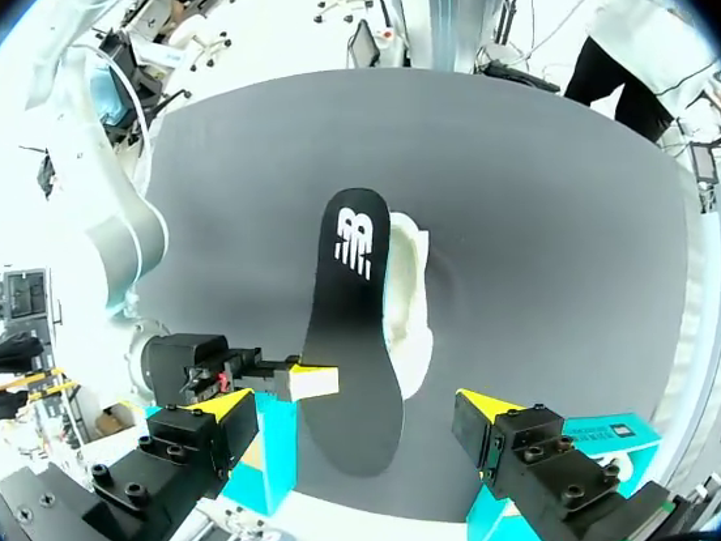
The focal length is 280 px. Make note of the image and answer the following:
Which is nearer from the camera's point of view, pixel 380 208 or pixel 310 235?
pixel 380 208

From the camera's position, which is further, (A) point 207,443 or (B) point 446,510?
(B) point 446,510

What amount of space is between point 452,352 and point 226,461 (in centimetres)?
42.3

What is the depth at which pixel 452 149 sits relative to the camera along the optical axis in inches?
17.11

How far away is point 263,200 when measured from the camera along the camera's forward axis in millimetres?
513

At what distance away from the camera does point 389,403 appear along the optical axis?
206 millimetres

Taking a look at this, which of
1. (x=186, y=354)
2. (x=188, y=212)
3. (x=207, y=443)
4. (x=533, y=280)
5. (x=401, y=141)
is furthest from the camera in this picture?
(x=188, y=212)

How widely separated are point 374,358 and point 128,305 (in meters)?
0.30

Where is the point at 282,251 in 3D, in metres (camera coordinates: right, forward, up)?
(-0.145, 0.503, 0.037)

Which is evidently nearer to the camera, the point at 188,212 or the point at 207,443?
the point at 207,443

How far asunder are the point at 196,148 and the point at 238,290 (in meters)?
0.39

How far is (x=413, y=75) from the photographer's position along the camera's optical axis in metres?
0.45

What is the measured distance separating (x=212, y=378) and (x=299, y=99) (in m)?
0.55

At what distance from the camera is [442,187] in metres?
0.44

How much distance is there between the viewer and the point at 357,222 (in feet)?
0.74

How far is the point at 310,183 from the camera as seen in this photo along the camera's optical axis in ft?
1.61

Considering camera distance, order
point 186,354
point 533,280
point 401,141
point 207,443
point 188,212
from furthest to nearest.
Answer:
point 188,212 → point 401,141 → point 533,280 → point 186,354 → point 207,443

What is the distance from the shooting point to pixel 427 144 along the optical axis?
444 mm

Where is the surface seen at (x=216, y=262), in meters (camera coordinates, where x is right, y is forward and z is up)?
(-0.312, 0.540, 0.023)

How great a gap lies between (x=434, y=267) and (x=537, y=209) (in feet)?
0.71

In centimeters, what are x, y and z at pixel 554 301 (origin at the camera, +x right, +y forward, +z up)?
(33.9, 39.4, -4.7)

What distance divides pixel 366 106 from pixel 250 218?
32.0cm

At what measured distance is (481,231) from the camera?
16.74 inches
